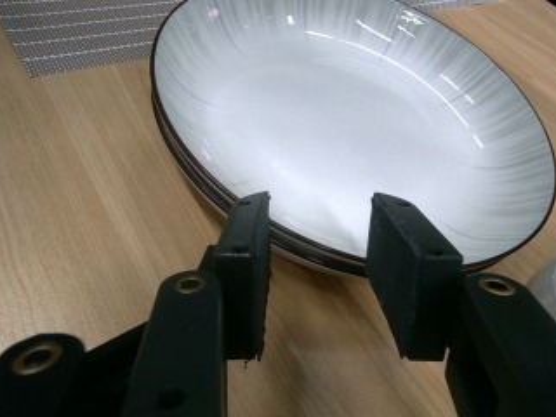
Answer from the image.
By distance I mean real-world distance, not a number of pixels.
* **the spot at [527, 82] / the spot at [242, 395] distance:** 31.4 centimetres
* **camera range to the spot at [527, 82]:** 29.3 centimetres
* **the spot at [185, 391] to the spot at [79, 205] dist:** 11.9 centimetres
